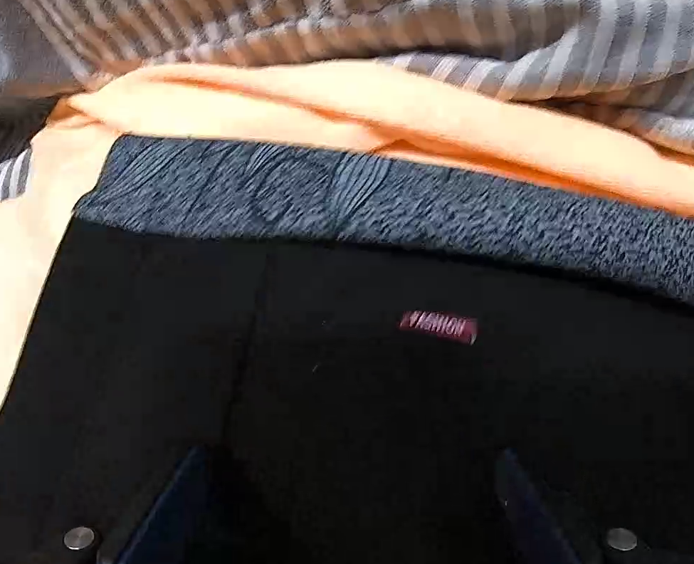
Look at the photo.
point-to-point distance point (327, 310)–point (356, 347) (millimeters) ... 18
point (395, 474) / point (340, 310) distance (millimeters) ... 60
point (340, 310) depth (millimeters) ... 156
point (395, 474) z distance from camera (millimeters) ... 127
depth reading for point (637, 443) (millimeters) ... 118
